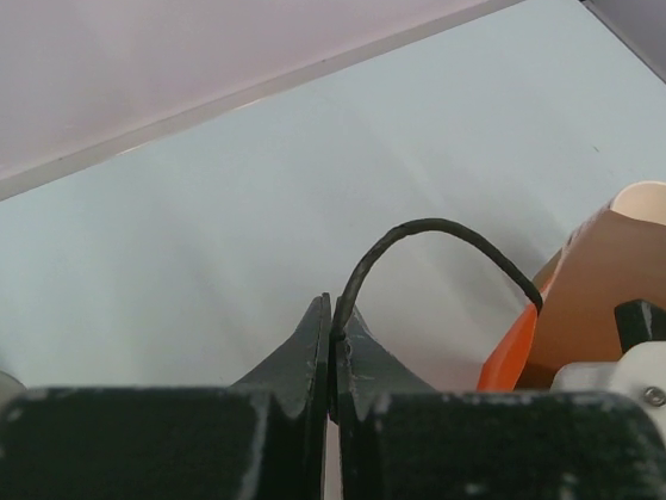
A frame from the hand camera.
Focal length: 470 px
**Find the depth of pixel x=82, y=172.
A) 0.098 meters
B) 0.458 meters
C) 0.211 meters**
B

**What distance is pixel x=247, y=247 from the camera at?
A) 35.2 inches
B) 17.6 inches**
B

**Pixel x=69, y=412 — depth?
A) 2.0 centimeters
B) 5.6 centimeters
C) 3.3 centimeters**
C

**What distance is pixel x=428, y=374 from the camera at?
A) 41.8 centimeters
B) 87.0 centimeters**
A

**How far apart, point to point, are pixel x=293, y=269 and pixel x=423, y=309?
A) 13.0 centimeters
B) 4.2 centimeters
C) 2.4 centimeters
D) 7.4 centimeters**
A

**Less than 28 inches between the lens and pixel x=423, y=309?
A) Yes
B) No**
A

